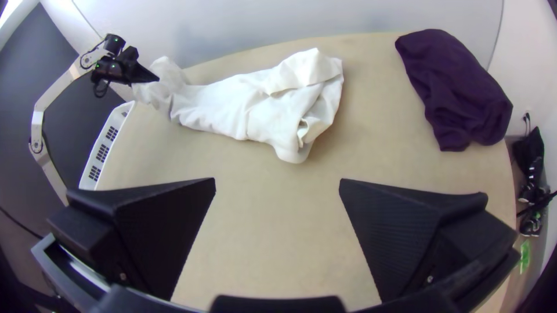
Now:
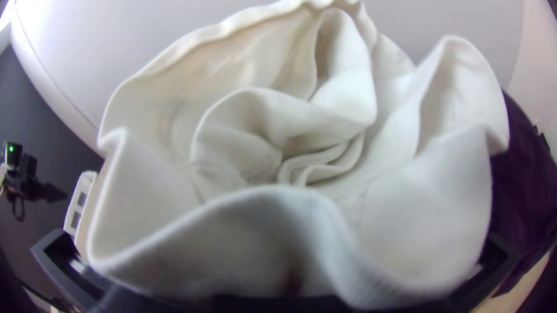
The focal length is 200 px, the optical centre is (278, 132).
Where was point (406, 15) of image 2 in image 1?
out of view
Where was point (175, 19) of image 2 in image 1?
out of view
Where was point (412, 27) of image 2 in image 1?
out of view
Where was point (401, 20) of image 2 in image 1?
out of view
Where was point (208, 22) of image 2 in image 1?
out of view
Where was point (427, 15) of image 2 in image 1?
out of view
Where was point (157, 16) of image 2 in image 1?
out of view
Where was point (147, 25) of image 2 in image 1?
out of view
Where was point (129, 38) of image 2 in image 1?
out of view
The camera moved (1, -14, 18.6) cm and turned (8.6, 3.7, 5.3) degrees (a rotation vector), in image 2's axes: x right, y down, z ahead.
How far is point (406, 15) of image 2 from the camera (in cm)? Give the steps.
In image 1: out of view, so can't triangulate
Depth ≈ 28.1 cm
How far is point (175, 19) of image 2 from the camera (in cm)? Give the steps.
In image 1: out of view, so can't triangulate
Depth ≈ 34.0 cm
